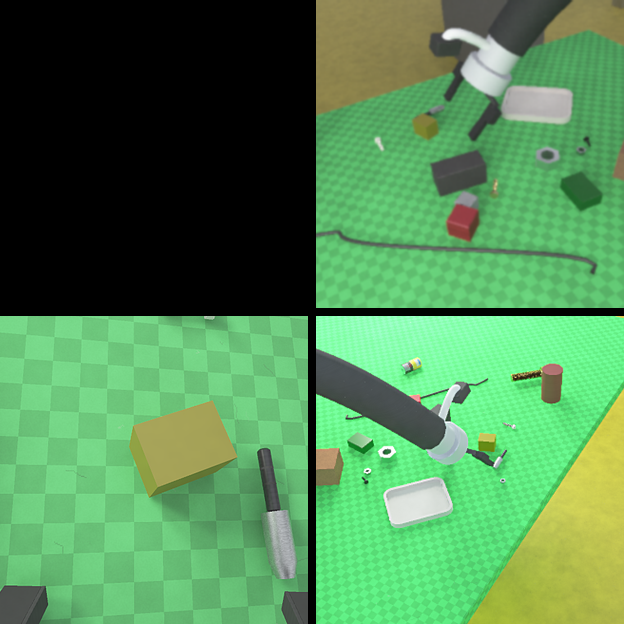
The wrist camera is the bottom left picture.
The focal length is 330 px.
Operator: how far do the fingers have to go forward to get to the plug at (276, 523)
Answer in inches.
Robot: 1.0
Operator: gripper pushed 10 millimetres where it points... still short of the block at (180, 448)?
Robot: yep
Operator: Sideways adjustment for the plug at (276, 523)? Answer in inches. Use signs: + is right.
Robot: 1.9
